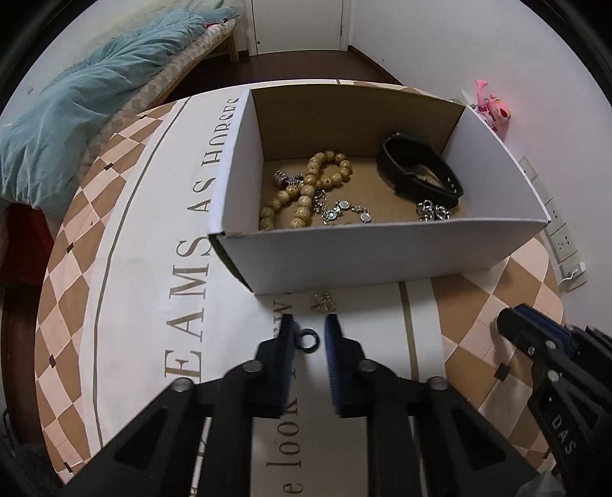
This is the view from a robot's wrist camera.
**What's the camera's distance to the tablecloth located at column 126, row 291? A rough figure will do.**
Approx. 13 cm.

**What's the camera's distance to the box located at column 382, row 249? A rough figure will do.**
Approx. 9 cm.

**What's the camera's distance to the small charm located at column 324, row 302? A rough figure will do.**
Approx. 13 cm.

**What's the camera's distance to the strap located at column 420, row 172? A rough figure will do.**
Approx. 18 cm.

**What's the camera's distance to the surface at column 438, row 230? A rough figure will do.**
Approx. 8 cm.

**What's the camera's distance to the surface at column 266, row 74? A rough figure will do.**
Approx. 124 cm.

